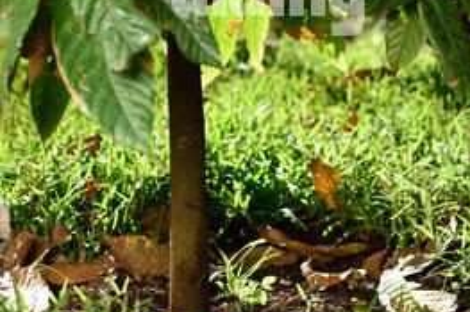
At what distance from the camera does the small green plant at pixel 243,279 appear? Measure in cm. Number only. 250.5
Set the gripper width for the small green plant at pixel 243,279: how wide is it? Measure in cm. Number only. 9.5
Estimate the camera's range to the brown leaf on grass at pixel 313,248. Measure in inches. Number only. 104.7
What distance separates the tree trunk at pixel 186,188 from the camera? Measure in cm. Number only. 233.3
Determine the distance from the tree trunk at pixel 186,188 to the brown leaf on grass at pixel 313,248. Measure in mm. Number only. 418
